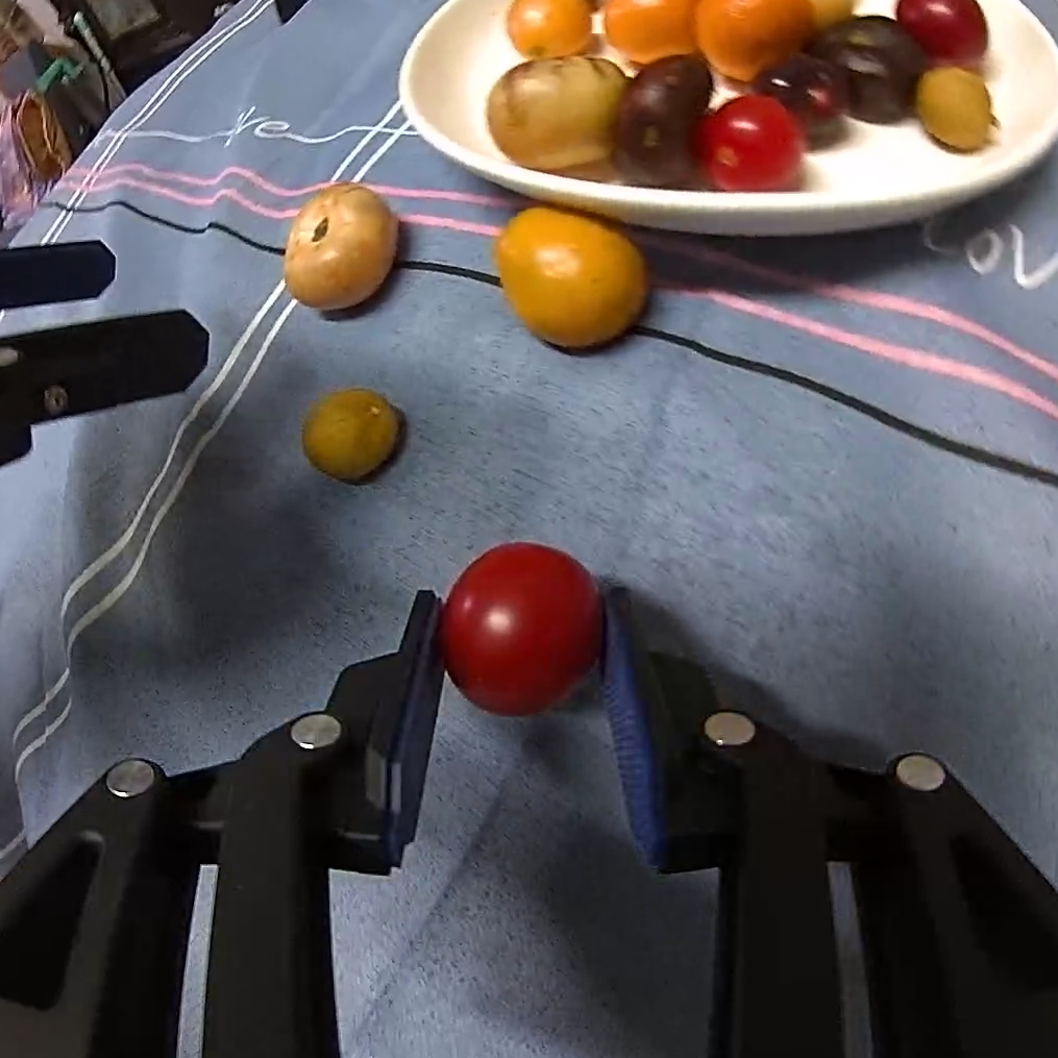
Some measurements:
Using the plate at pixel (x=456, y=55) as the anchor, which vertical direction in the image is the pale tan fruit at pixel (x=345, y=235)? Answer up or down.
Down

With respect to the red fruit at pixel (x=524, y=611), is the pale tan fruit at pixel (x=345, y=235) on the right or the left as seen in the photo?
Left

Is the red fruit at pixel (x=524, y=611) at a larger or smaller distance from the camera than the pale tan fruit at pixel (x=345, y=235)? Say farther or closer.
Closer

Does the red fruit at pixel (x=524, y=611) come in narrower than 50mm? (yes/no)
Yes

